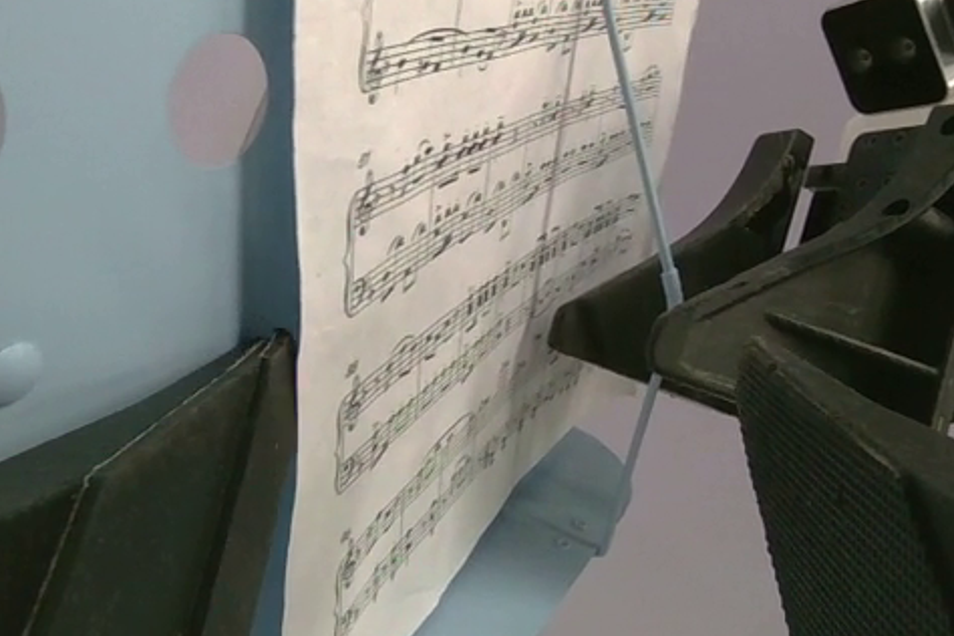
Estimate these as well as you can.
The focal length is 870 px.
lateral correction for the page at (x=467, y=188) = Left 1.1 centimetres.
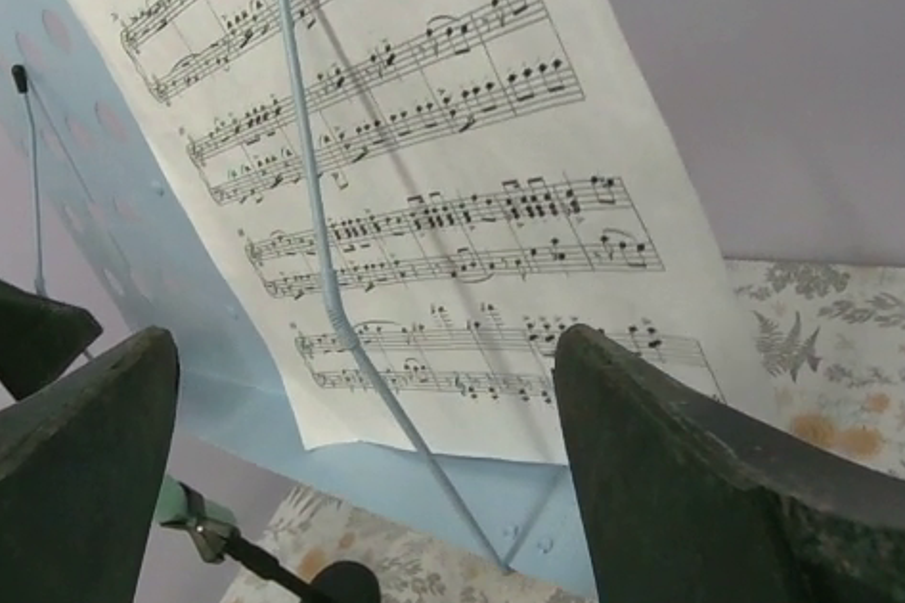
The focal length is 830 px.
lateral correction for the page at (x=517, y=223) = Right 3.6 centimetres.
